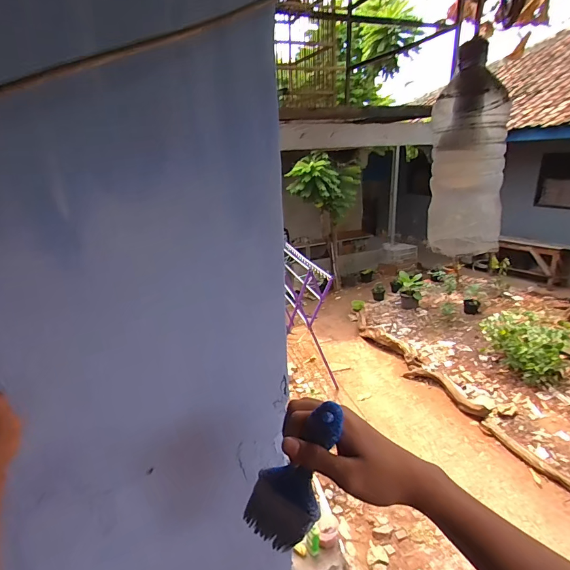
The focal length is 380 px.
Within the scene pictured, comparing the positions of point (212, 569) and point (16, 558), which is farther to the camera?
point (212, 569)

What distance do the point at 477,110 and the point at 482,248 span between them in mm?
153

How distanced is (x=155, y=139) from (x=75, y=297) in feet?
0.61

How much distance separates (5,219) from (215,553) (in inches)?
21.53

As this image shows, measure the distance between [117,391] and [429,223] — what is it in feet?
1.46

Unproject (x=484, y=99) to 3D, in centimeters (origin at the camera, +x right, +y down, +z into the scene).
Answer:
(22.4, -20.9, 42.5)

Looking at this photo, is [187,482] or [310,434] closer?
[310,434]

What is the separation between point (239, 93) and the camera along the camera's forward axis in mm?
387

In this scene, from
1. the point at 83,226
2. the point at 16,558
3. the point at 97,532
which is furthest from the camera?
the point at 97,532

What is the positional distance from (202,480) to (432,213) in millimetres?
476

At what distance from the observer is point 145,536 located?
20.67 inches

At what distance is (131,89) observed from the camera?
0.35 m

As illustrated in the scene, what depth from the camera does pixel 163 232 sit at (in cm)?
42.5

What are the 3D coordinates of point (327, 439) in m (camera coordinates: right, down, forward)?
(0.037, 0.137, 0.333)

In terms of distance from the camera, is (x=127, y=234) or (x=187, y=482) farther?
(x=187, y=482)

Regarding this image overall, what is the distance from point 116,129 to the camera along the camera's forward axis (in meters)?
0.36

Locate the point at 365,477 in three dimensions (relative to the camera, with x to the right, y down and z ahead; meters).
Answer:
(0.070, 0.166, 0.326)

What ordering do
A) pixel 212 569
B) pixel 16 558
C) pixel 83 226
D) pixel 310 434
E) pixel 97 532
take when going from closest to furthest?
pixel 310 434 < pixel 83 226 < pixel 16 558 < pixel 97 532 < pixel 212 569

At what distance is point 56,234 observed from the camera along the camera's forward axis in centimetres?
37.7

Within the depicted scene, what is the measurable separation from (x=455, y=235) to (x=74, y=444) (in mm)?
513

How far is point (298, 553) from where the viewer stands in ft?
7.72

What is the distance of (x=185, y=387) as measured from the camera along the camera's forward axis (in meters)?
0.48

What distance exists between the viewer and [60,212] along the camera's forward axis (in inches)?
14.64
